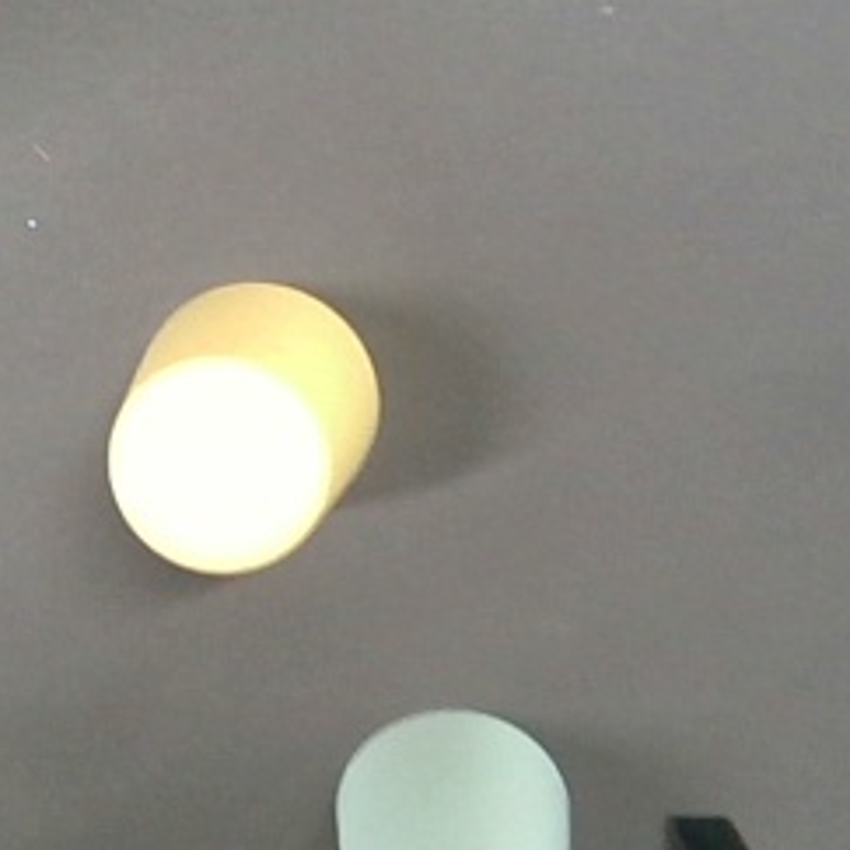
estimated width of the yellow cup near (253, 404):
6.2 centimetres.
